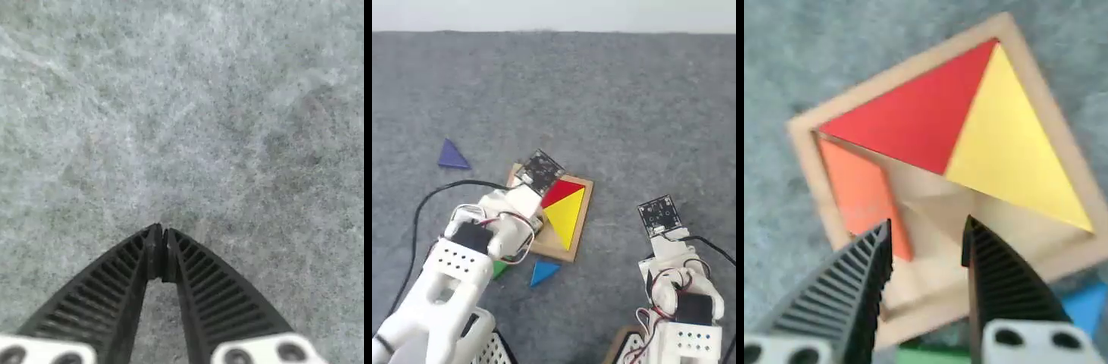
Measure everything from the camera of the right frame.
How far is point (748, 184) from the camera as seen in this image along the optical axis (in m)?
0.190

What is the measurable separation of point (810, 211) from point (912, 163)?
0.204ft

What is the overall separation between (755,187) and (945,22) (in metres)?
0.134

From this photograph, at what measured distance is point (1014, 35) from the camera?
0.535 feet

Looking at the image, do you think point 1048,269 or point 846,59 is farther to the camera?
point 846,59

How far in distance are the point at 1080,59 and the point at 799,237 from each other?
16.7 cm

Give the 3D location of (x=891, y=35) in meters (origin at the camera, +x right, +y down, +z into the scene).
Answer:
(-0.018, -0.077, 0.181)

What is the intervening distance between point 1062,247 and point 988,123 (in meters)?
0.065

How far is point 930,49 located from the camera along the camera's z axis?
0.168 metres

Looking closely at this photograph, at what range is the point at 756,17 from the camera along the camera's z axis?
0.644 ft

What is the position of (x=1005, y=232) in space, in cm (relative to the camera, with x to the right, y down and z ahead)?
(3.7, 2.3, 15.9)

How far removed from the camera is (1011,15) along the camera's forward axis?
0.559 ft

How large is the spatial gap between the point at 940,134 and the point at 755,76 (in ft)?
0.371

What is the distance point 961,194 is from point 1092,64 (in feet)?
0.286

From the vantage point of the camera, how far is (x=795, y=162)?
7.31 inches

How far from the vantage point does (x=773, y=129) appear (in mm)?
189

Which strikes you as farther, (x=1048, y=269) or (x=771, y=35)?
(x=771, y=35)

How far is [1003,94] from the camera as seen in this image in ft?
0.528

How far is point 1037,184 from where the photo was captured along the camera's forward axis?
156 millimetres

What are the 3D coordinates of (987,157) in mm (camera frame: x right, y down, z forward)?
(29, -11, 160)
